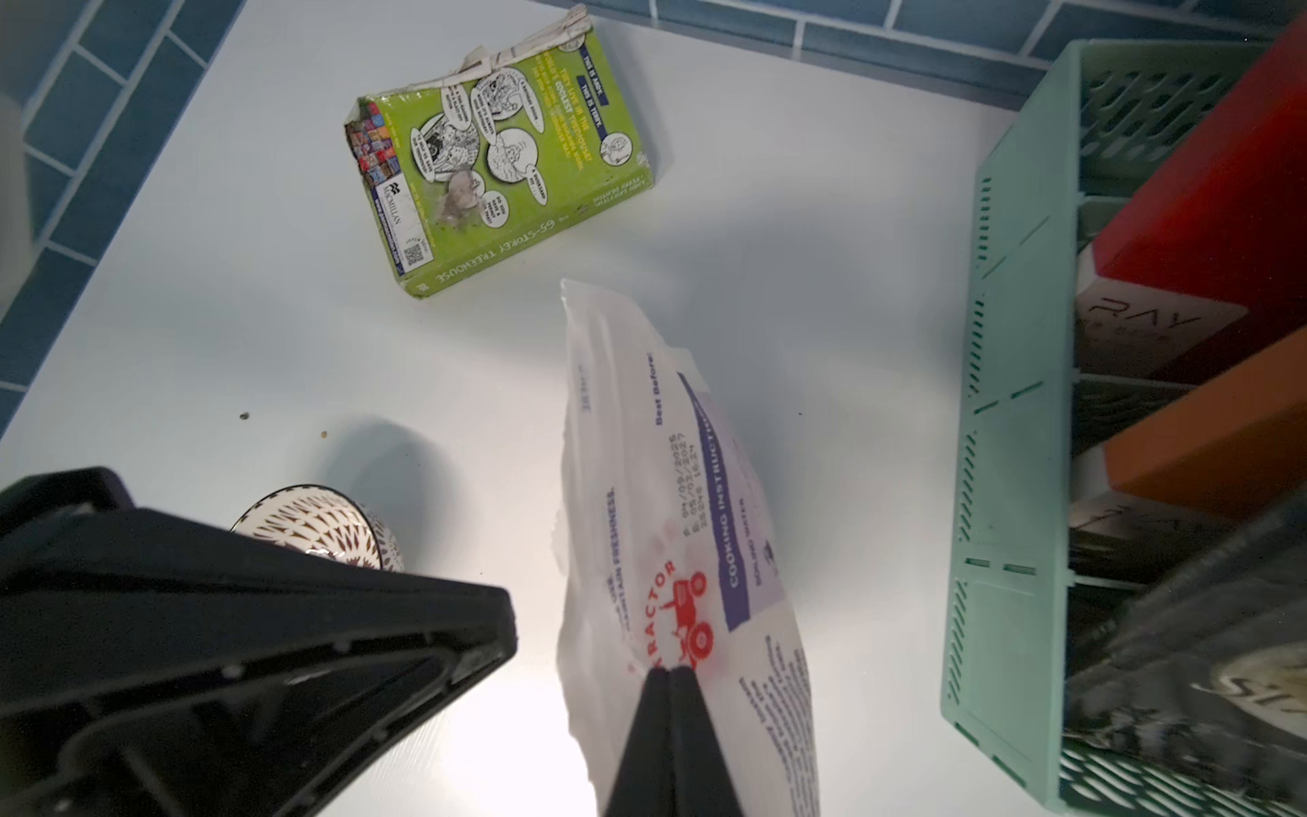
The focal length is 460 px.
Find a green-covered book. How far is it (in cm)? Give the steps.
Location: (497, 151)
Opposite edges: (373, 205), (622, 99)
Span in pixels = √((622 - 373)² + (205 - 99)²) = 271 px
True span ≈ 18.5 cm
Distance from the camera = focal length × true span / span in pixels = 460 × 18.5 / 271 = 31.4 cm
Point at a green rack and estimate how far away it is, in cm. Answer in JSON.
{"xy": [1118, 100], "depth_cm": 25.1}
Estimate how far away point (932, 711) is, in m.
0.260
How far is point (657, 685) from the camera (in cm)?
8.7
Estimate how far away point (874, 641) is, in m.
0.269
